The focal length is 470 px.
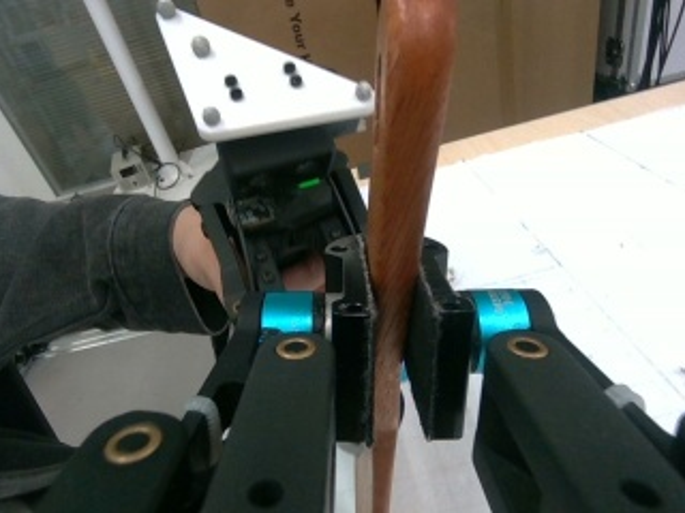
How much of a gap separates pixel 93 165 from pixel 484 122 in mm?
2049

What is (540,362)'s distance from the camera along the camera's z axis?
0.222ft

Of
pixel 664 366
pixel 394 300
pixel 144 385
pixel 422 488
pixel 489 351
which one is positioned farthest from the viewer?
pixel 144 385

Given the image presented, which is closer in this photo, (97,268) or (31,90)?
(97,268)

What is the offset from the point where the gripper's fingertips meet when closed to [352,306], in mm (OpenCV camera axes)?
(-5, 2, -31)

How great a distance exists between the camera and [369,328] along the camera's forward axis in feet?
0.261

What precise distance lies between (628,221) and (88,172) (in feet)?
9.024

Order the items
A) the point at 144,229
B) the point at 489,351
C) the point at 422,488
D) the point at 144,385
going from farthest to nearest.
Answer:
1. the point at 144,385
2. the point at 144,229
3. the point at 422,488
4. the point at 489,351

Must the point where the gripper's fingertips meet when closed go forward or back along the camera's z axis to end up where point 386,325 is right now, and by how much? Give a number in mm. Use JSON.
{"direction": "back", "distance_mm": 19}

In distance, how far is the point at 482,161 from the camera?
491mm

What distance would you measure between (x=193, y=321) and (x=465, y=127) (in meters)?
1.756

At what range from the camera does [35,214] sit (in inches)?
12.35

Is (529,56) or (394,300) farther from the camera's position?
(529,56)

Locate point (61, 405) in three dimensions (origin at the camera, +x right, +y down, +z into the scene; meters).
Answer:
(-0.802, 0.424, 1.304)

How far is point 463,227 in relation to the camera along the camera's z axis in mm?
400

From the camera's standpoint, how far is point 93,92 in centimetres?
232.4

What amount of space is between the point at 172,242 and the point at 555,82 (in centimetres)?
191.4

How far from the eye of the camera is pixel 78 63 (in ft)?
7.336

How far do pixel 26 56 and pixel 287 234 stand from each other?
103.85 inches

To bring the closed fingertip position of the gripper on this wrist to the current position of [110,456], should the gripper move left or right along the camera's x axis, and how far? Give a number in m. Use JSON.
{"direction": "left", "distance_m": 0.034}

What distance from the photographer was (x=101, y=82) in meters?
2.304

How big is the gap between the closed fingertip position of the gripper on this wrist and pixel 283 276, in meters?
0.111

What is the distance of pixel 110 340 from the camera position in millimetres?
1495

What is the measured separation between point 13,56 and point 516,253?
8.705ft

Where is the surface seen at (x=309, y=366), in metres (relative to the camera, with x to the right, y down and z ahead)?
(-0.005, 0.016, 0.066)

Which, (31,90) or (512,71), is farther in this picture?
(31,90)

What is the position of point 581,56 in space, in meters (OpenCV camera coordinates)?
(0.910, -0.764, 1.777)
